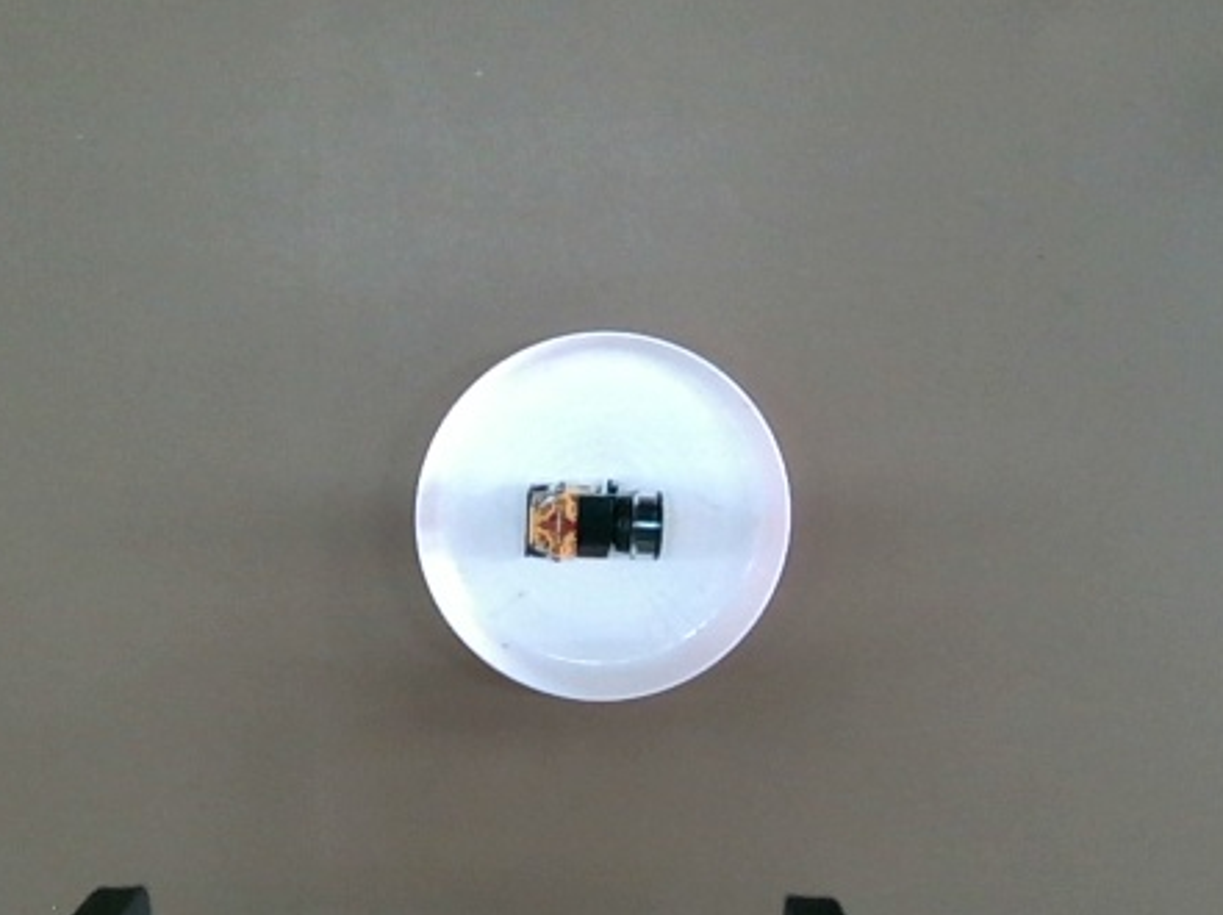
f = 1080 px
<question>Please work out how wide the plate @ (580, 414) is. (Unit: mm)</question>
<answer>Maybe 184 mm.</answer>
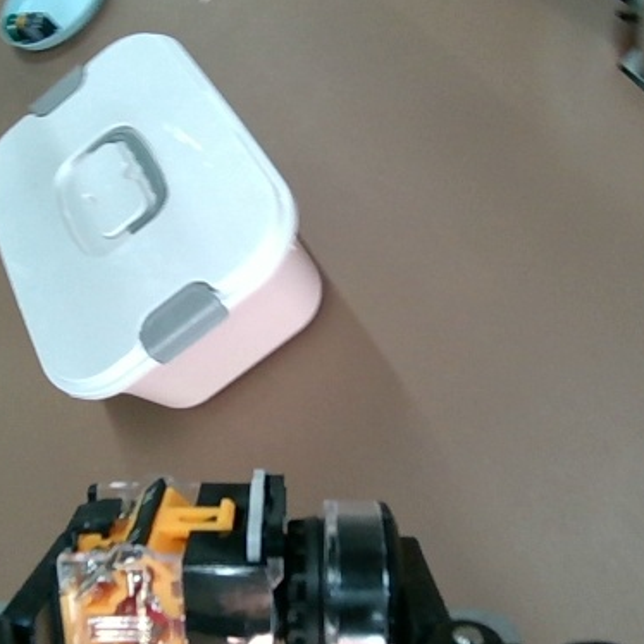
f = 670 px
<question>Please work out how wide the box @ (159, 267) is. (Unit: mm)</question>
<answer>Maybe 239 mm.</answer>
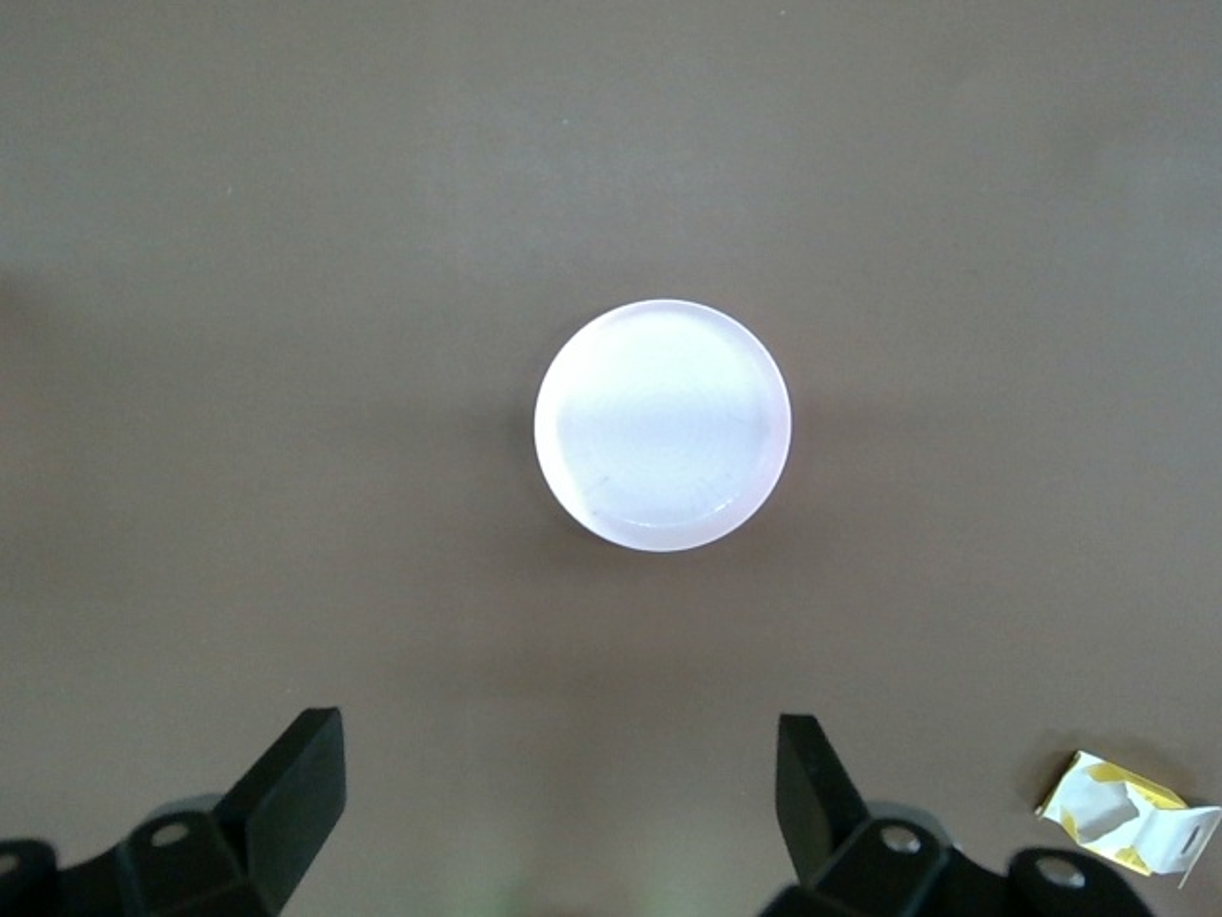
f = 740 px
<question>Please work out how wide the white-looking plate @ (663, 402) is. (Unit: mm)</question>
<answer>Maybe 185 mm.</answer>
